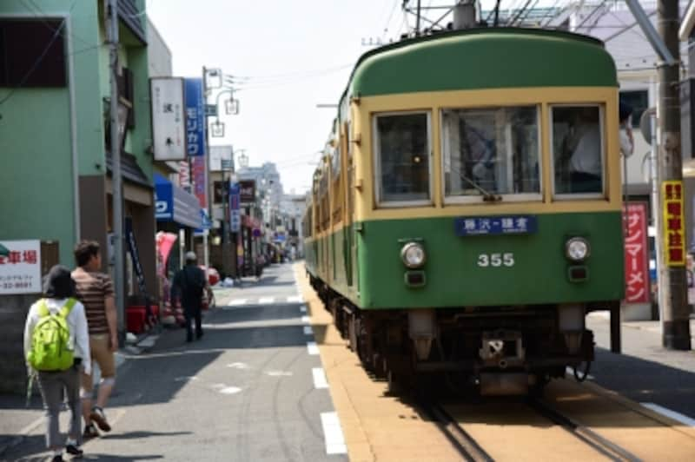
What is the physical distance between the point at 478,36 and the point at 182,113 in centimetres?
1590

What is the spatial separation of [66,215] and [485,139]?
1107cm

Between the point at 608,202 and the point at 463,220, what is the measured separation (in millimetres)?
1330

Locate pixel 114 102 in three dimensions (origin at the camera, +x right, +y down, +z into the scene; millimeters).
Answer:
(-4150, -2295, 18109)

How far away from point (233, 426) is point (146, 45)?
1746 centimetres

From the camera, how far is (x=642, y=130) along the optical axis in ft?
55.9

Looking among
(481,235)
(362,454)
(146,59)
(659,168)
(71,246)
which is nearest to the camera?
(362,454)

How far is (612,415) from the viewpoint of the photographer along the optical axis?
9.18 metres

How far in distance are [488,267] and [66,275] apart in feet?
11.9

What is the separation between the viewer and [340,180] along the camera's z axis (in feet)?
39.4

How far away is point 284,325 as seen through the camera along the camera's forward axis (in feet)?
71.9

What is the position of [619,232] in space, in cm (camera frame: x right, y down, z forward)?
(246, 1, 920)

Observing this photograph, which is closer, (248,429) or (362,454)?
(362,454)

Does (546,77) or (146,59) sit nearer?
(546,77)

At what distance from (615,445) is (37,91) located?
45.2 ft

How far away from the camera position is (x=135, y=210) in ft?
82.4

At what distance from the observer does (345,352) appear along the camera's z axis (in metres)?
15.5

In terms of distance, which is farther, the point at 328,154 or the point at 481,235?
the point at 328,154

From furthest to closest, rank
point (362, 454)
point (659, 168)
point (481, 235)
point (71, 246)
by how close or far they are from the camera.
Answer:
1. point (71, 246)
2. point (659, 168)
3. point (481, 235)
4. point (362, 454)

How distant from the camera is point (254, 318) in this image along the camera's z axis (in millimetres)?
25031

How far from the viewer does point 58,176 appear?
1838 cm

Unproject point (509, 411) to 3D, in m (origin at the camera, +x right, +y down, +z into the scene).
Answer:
(1.54, 1.71, 9.65)

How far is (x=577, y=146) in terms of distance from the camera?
364 inches
